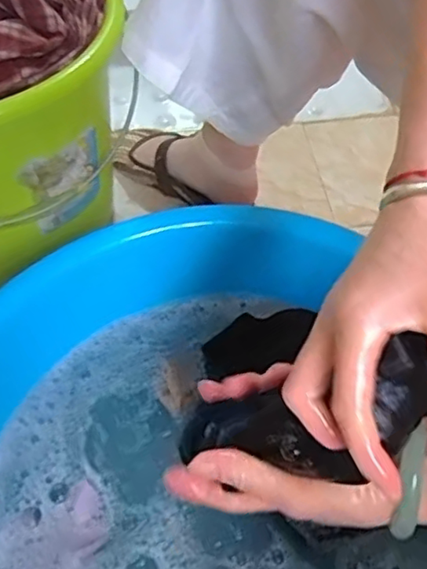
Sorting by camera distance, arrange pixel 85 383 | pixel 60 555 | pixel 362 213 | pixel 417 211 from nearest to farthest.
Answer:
pixel 417 211, pixel 60 555, pixel 85 383, pixel 362 213

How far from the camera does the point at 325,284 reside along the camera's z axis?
62.1 cm

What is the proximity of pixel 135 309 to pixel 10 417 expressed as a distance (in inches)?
5.68

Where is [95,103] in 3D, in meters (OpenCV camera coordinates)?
(-0.113, -0.175, 0.567)

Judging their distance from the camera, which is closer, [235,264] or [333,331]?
[333,331]

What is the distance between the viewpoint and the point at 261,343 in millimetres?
596

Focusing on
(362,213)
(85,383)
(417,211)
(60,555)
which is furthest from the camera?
(362,213)

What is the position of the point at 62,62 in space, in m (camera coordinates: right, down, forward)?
(-0.129, -0.192, 0.504)

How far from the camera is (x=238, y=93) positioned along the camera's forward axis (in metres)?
0.59

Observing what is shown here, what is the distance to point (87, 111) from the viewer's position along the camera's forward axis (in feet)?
1.84

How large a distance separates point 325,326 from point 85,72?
0.33 meters

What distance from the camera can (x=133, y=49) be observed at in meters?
0.52

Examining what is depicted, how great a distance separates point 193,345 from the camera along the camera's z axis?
24.79 inches

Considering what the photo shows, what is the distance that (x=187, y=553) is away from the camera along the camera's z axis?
53.6 centimetres

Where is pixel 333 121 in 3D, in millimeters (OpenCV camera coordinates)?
(186, -255, 888)

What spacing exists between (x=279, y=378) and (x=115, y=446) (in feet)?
0.81

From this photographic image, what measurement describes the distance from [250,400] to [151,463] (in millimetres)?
219

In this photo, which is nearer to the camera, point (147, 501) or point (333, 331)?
point (333, 331)

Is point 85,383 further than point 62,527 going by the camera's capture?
Yes

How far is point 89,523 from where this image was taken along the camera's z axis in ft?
1.82

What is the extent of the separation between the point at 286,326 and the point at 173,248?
0.439 feet

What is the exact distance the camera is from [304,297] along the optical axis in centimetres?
63.6

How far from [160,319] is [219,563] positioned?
0.740ft
